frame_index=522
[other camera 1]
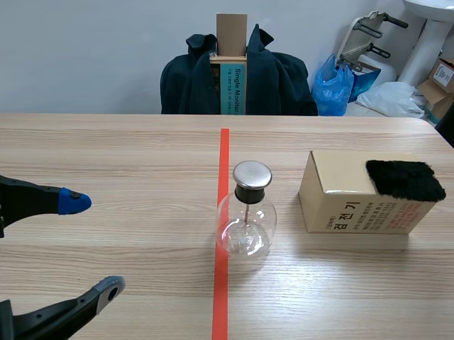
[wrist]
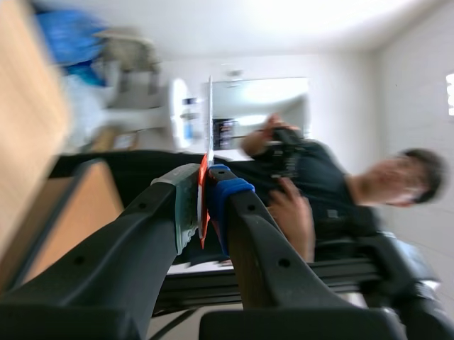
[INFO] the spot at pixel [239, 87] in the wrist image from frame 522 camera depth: 2.50 m
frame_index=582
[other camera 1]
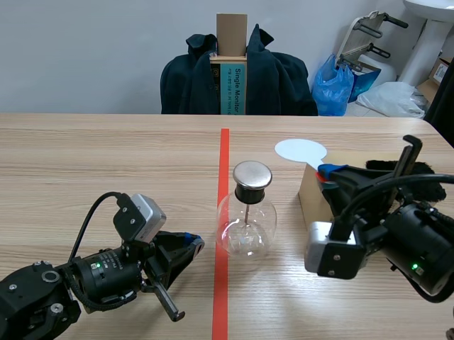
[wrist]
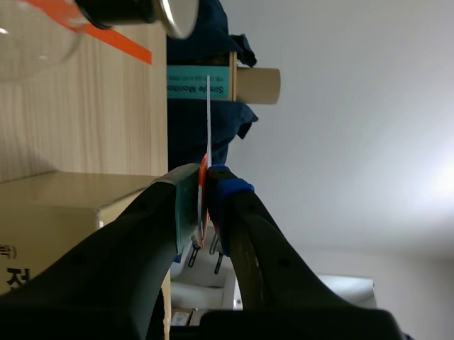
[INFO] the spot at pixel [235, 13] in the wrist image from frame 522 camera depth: 1.69 m
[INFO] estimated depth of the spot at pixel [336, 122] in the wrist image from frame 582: 1.20 m
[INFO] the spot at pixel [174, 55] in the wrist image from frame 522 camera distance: 2.23 m
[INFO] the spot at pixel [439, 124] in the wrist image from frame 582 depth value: 1.12 m
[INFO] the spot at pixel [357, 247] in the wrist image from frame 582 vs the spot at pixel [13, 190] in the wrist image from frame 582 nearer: the spot at pixel [13, 190] in the wrist image from frame 582
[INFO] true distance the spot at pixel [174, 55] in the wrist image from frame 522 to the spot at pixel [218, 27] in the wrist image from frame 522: 0.54 m
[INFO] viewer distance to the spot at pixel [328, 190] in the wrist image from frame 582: 1.64 m
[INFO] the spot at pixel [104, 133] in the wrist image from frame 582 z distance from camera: 0.34 m
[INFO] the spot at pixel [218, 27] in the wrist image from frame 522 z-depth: 1.85 m
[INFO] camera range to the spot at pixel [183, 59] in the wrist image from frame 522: 2.35 m
